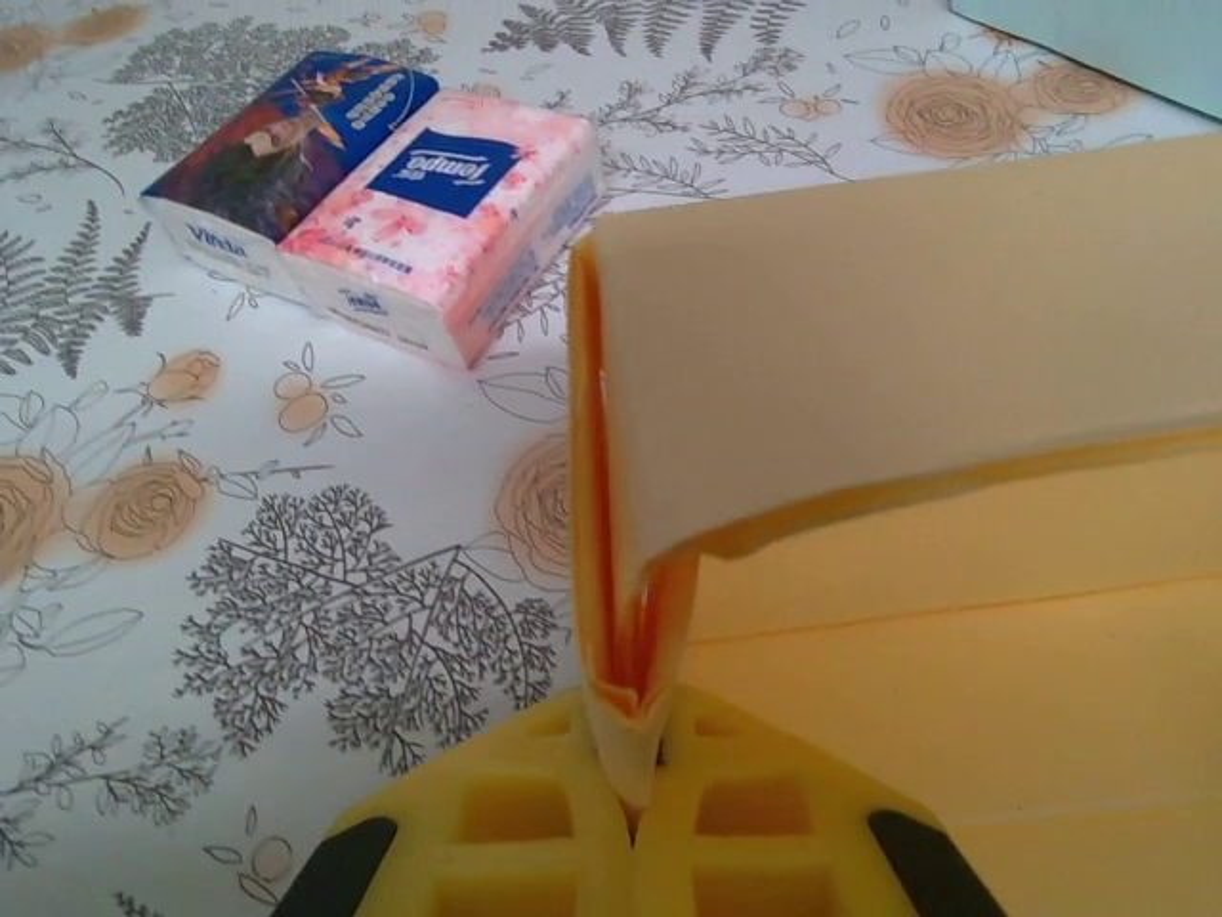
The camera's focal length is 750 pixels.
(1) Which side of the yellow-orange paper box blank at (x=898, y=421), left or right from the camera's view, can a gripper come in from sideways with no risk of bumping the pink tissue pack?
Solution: Right.
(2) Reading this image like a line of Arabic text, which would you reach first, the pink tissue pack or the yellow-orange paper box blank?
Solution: The yellow-orange paper box blank.
